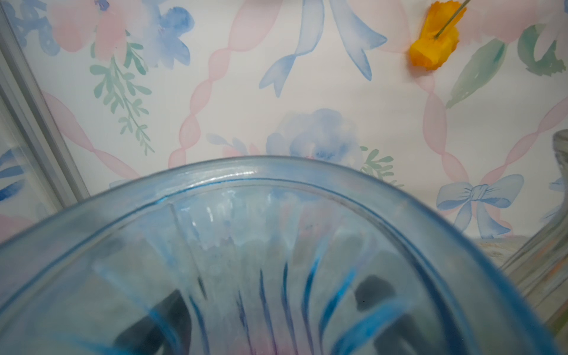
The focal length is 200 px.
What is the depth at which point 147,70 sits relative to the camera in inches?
10.71

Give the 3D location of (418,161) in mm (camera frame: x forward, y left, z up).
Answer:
(329, -229, 31)

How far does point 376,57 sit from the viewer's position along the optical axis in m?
0.271

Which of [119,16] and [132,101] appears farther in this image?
[132,101]

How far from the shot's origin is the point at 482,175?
34.0 cm

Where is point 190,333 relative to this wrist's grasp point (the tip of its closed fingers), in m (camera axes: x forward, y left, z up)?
(0.004, 0.045, -0.021)

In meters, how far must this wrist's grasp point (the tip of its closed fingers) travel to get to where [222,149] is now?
0.260

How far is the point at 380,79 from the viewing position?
282mm

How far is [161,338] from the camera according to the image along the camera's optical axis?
7.2cm

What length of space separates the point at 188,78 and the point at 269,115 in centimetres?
12.1

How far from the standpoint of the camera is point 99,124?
11.76 inches

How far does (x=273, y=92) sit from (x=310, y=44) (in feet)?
0.243

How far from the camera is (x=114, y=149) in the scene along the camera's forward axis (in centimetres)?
31.4

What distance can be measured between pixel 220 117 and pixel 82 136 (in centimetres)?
21.4

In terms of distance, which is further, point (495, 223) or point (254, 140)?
point (495, 223)

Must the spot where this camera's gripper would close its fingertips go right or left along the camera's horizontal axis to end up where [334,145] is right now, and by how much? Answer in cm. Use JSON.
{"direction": "right", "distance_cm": 8.6}

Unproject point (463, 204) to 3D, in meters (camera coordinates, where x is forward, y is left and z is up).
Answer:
(0.362, -0.334, -0.041)

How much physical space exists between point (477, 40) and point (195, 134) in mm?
411

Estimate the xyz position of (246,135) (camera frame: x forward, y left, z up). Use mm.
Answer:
(309, 52, 66)

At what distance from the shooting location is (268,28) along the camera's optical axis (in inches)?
10.05

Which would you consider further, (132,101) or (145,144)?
(145,144)

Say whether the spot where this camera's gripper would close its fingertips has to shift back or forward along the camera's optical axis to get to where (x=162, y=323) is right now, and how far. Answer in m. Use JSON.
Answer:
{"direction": "back", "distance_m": 0.023}

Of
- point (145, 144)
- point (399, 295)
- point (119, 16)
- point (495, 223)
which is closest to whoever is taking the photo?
point (399, 295)

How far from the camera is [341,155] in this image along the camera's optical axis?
1.063 ft

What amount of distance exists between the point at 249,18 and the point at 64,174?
358 millimetres

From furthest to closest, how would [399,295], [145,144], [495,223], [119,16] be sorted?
[495,223] > [145,144] > [119,16] > [399,295]

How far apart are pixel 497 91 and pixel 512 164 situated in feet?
0.415
